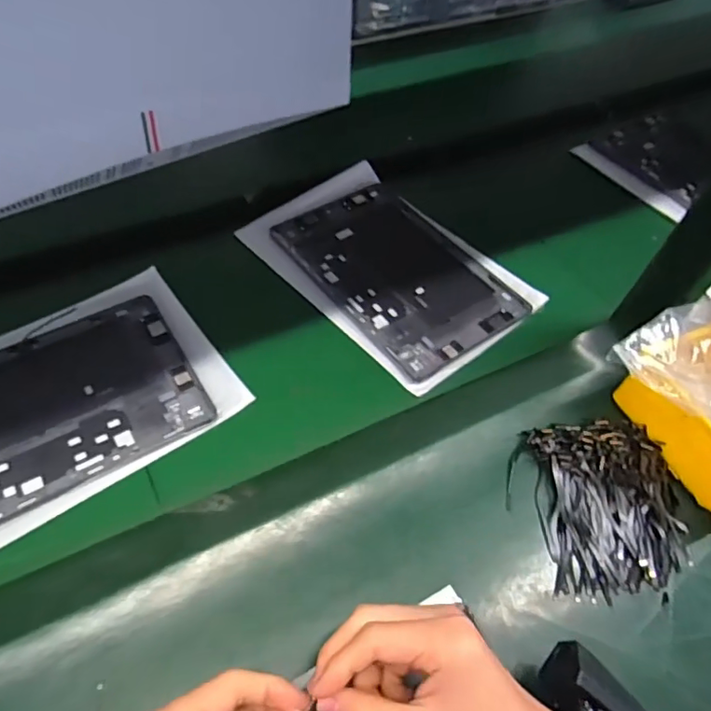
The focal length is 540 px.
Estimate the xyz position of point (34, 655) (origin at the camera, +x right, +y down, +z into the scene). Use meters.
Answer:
(-0.223, 0.208, 0.352)

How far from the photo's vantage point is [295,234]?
0.618 m

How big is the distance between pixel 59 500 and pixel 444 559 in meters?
0.308

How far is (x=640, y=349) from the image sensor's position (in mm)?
462

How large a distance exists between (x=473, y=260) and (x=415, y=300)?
0.094 m

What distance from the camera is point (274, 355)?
0.519 metres

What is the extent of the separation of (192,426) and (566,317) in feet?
1.265

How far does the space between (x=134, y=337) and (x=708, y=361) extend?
0.503 meters

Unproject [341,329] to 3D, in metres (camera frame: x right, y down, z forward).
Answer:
(-0.016, -0.025, 0.540)

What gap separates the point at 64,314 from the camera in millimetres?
522

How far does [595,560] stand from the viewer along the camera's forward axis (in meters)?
0.431

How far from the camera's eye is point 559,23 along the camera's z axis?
1.162m

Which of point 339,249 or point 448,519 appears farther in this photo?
point 339,249

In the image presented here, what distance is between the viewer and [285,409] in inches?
19.11

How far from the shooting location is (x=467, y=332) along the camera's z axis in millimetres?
558

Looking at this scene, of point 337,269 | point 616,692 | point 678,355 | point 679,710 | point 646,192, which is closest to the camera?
point 616,692

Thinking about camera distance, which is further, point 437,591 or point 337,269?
point 337,269

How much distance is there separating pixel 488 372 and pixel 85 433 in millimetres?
373

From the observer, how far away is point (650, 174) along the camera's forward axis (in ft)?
2.496

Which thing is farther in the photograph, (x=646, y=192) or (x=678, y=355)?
(x=646, y=192)

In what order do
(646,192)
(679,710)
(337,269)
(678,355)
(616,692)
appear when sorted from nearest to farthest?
(616,692), (679,710), (678,355), (337,269), (646,192)

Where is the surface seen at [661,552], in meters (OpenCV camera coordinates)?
(0.235, 0.154, 0.439)

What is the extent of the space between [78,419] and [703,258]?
1.775 feet
